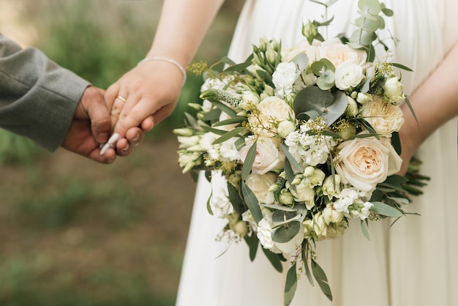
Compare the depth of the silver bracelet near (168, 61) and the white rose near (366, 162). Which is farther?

the silver bracelet

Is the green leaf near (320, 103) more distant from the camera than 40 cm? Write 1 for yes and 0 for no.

1

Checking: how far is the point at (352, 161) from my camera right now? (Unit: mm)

904 mm

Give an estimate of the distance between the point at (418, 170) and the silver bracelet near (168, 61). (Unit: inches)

15.5 in

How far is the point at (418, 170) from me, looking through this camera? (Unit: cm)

106.3 cm

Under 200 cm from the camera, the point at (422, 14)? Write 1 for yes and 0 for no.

1

